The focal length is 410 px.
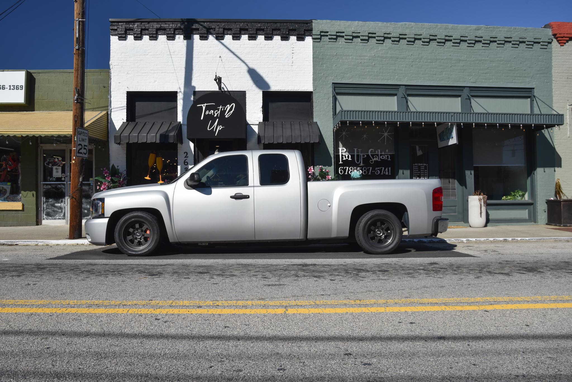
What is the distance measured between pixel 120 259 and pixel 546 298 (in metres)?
6.22

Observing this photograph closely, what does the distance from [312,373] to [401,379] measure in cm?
57

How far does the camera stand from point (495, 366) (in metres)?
2.82

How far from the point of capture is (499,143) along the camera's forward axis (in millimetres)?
14141

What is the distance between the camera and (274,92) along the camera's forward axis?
44.9ft

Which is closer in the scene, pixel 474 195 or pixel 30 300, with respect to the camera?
pixel 30 300

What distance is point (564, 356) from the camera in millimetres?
2977

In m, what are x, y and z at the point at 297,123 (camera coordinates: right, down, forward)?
(0.37, -2.13, 13.16)

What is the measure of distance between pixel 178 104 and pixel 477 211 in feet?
33.1

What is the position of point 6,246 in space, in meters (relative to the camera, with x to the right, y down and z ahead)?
(-6.42, 1.26, 9.52)

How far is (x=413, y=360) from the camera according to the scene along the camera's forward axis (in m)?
2.92

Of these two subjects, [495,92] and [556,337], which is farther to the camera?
[495,92]

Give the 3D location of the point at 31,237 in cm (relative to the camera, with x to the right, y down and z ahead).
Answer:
(-638, 117, 1038)

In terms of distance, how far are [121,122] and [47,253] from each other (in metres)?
6.18

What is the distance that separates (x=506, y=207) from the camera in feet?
45.5

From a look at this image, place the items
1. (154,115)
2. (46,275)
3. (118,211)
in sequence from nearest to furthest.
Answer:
(46,275), (118,211), (154,115)

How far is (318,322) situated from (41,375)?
84.1 inches

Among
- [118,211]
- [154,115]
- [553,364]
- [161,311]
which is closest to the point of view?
[553,364]

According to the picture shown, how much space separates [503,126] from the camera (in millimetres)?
13211

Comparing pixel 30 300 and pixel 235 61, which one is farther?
pixel 235 61

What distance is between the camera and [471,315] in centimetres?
395

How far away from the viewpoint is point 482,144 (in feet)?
46.2

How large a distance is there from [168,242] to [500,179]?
37.9 ft
